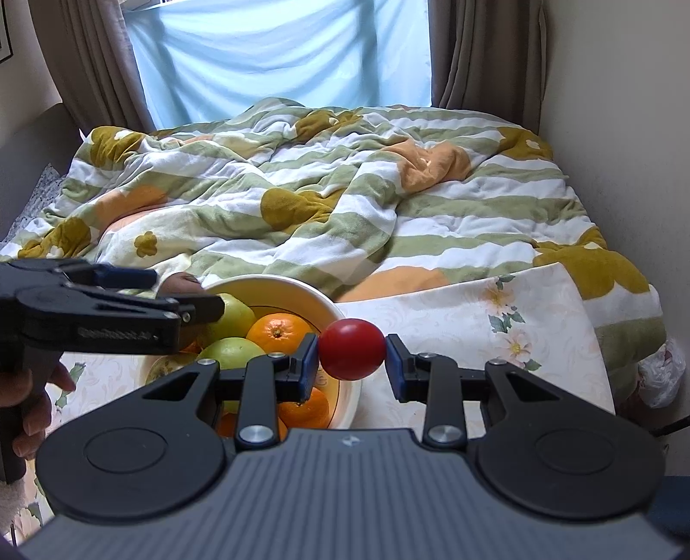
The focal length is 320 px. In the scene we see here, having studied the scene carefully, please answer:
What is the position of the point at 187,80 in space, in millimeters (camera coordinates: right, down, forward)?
(-730, -837, 1135)

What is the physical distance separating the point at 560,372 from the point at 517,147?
0.787m

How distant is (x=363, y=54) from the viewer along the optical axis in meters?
1.095

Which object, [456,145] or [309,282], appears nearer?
[309,282]

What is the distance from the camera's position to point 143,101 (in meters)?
1.061

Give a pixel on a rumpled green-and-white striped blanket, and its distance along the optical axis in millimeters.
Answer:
(345, 206), 586 millimeters

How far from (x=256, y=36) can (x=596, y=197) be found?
135.6cm

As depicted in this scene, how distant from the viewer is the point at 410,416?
0.730 ft

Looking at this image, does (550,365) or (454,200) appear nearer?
(550,365)

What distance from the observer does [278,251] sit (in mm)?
562

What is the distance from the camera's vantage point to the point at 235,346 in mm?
184

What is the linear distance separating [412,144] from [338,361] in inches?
29.50

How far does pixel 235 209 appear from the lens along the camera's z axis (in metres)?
0.649

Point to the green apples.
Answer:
(230, 316)

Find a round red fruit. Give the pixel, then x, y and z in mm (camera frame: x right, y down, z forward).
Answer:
(351, 349), at (1, 33, 126)

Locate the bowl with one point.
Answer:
[276,281]

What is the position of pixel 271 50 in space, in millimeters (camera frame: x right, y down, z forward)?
(-322, -886, 1074)

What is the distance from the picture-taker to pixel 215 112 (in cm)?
125.8

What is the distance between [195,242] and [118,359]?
40.6cm

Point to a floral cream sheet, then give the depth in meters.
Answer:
(496, 327), 0.265 meters

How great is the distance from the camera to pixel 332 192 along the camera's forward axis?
720mm
